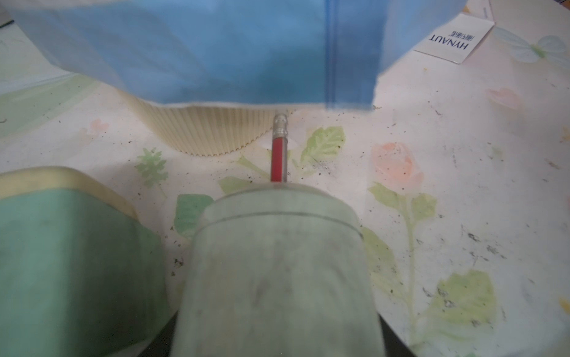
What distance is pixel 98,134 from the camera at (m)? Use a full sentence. In camera coordinates, pixel 98,134 has a depth of 0.168 m.
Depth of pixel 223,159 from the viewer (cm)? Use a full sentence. The camera is separated from pixel 223,159 by 16.7 cm.
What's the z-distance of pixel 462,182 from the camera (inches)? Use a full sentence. Pixel 462,182 lies at roughly 7.1 in from the camera.
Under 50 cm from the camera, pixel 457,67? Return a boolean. true
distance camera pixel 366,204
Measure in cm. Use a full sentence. The depth of pixel 366,204 is 16.2 cm.
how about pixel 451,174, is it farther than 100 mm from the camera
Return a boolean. true
